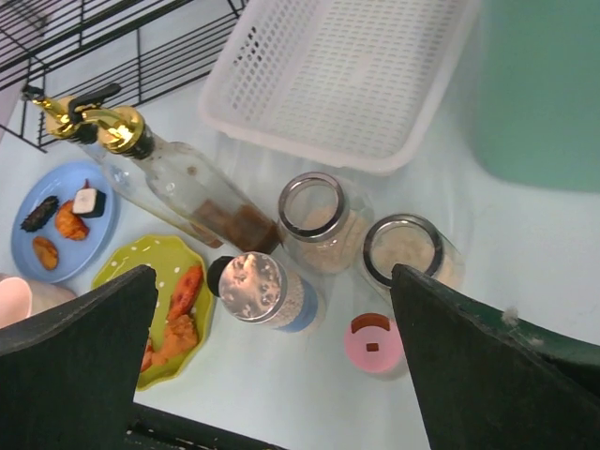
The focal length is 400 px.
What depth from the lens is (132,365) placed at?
0.12 meters

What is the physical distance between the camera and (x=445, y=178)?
0.46 m

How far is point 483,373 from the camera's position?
0.09 m

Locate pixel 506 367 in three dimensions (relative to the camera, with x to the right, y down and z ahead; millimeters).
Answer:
(39, 27, 78)

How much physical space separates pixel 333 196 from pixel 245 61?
23.7cm

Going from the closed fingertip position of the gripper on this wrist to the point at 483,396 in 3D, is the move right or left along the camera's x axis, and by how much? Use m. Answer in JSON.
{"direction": "right", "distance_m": 0.048}

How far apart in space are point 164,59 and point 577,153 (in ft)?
1.98

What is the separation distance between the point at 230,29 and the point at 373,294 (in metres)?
0.48

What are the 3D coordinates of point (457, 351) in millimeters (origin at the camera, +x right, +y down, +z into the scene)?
(37, 30, 98)

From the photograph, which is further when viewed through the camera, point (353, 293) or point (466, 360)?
point (353, 293)

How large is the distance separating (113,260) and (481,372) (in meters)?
0.54

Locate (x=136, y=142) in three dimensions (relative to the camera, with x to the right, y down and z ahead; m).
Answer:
(-0.115, -0.058, 0.276)

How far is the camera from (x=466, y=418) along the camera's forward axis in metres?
0.09

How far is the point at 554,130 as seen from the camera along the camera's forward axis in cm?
32.4

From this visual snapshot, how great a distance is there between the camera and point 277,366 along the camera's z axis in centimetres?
45.0

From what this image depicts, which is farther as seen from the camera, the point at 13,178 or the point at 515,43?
the point at 13,178

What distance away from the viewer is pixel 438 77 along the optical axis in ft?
1.28

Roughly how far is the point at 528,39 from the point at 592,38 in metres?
0.03

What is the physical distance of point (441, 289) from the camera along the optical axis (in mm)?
116

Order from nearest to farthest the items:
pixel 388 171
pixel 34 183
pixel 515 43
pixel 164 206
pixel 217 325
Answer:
pixel 515 43 < pixel 164 206 < pixel 388 171 < pixel 217 325 < pixel 34 183

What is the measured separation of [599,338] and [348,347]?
232mm

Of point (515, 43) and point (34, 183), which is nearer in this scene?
point (515, 43)

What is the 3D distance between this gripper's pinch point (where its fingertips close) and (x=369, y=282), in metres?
0.23

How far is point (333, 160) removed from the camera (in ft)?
1.29

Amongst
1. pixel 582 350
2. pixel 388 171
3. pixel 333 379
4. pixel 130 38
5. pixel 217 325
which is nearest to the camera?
pixel 582 350

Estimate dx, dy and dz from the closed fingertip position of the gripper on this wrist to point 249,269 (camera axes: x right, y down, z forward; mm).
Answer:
(-32, 19, 183)

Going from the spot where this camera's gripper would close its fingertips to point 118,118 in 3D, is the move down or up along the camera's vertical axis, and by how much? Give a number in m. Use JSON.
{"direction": "up", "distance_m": 0.090}
